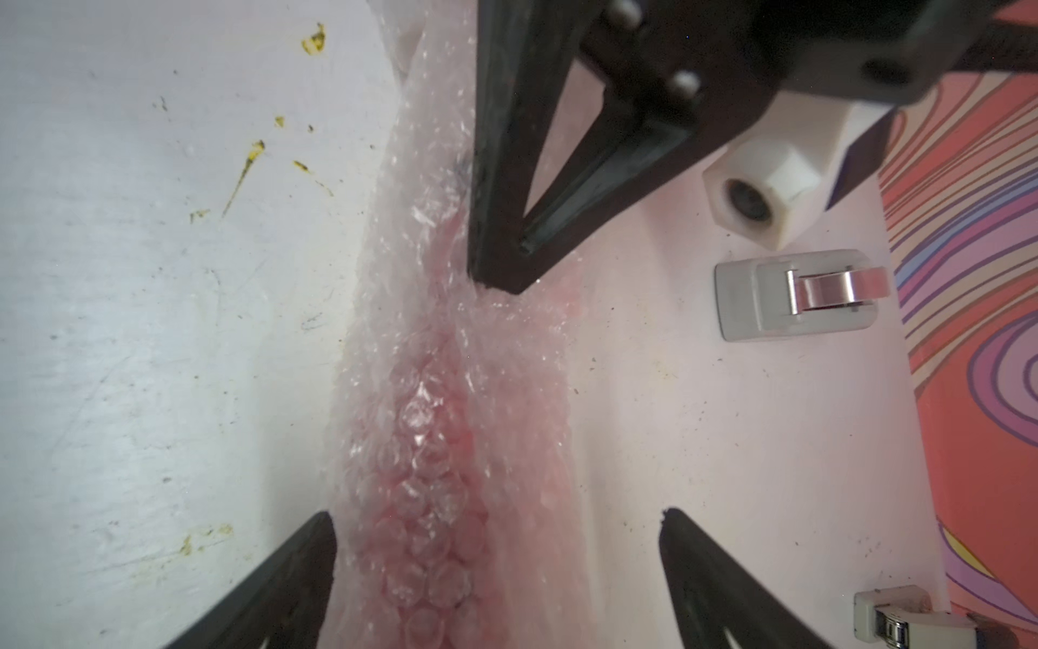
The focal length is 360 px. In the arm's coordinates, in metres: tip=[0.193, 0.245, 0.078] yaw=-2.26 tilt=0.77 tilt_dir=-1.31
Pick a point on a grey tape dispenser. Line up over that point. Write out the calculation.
Grey tape dispenser: at (798, 295)
Where the gripper would land: (426, 471)
Gap right in the image ≈ 0.229 m
Gap up in the image ≈ 0.089 m
Image right, in the arm's axes = (cos(yaw), sin(yaw)) = (cos(-2.26), sin(-2.26)) = (-0.636, -0.772)
Image up, in the arm's axes = (-sin(yaw), cos(yaw)) = (0.772, -0.636)
Move = gap right × image right + gap up × image up = 0.229 × (-0.636, -0.772) + 0.089 × (0.772, -0.636) = (-0.077, -0.233) m
Goal = tip + move = (0.193, 0.245) + (-0.077, -0.233) = (0.116, 0.012) m
Length of the move = √((-0.077)² + (-0.233)²) = 0.245 m
Lined up before moving (within 0.02 m)? 0.245 ≥ 0.02, so no
